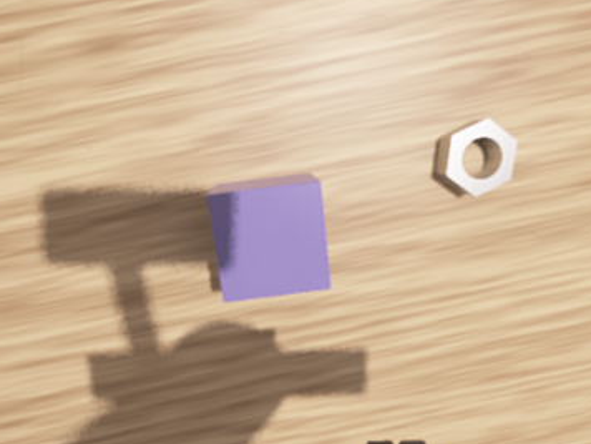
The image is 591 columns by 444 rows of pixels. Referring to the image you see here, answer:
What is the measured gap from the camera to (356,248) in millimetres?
262

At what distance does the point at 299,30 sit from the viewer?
24.1cm

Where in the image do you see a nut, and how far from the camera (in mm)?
(493, 163), 250 mm

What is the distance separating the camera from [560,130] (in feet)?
0.85

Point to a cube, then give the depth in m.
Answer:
[269, 236], 0.209 m

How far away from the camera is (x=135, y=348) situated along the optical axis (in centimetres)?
26.3

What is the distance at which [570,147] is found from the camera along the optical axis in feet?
0.85

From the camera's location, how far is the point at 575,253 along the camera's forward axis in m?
0.27

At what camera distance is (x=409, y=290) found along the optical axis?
0.879 feet

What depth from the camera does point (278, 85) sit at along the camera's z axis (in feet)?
0.80
